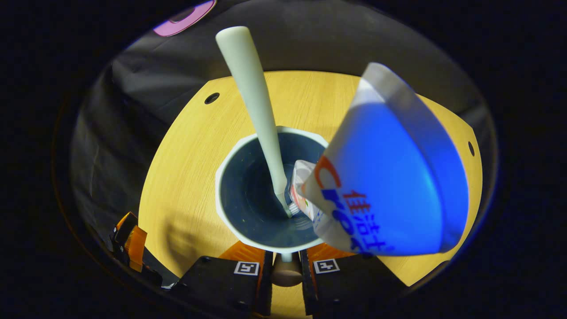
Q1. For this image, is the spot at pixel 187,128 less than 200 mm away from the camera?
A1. No

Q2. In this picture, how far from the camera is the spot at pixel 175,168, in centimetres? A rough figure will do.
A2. It's about 28 cm away.

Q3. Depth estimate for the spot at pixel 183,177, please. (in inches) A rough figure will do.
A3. Roughly 10 in.

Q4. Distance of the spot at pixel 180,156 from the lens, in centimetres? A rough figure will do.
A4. About 29 cm from the camera.

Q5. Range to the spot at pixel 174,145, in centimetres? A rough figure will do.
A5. The camera is 31 cm from the spot at pixel 174,145.

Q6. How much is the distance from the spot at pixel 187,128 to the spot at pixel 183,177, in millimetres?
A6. 157 mm or so.

